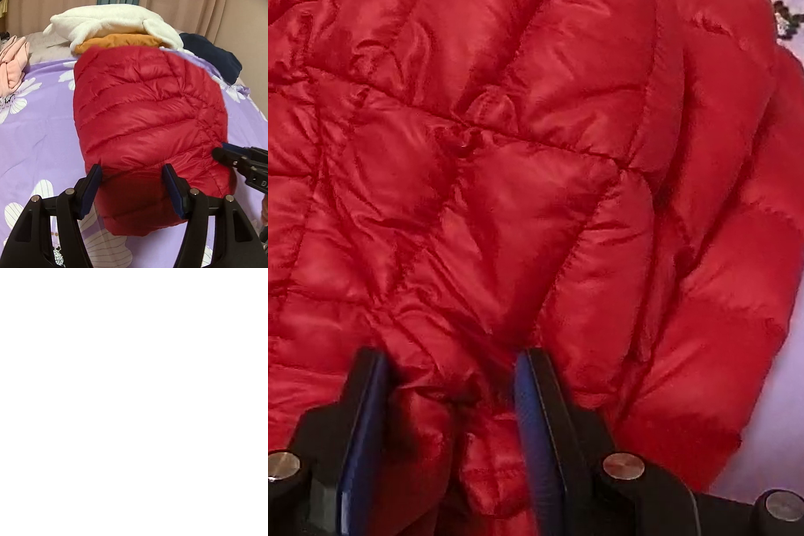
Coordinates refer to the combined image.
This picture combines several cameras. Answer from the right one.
Depth of the spot at pixel x=356, y=194 from the viewer?
a. 12 centimetres
b. 24 centimetres
Answer:
a
Say how much deeper the spot at pixel x=502, y=276 sits than the spot at pixel x=312, y=449. Roughly is fine.
Answer:
3 centimetres.
distance camera the spot at pixel x=281, y=345
a. 12 centimetres
b. 8 centimetres
Answer:
a
Estimate depth: the red puffer jacket located at x=461, y=187.
a. 12 centimetres
b. 38 centimetres
c. 7 centimetres
d. 21 centimetres
Answer:
a
How far apart, point to point, are the spot at pixel x=502, y=276 and the red puffer jacket located at x=461, y=187?
a. 4 centimetres
b. 2 centimetres
Answer:
b
How far away does the spot at pixel x=509, y=103 sit from the point where this was shot?
a. 12 centimetres
b. 7 centimetres
Answer:
a
How far off is the spot at pixel x=485, y=154 from the spot at pixel x=281, y=345?
a. 2 centimetres
b. 1 centimetre
c. 7 centimetres
d. 3 centimetres
Answer:
c
